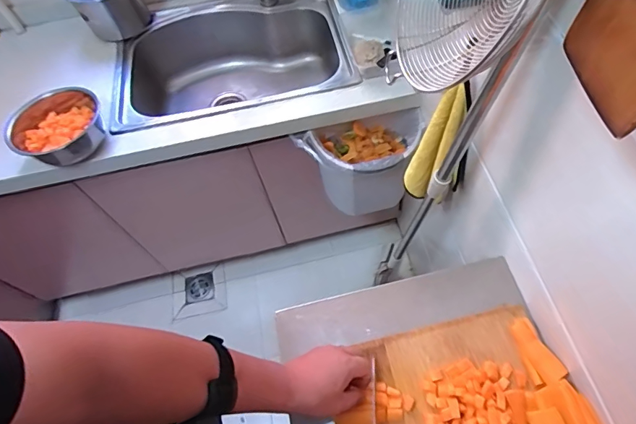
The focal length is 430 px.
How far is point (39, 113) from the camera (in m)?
0.874
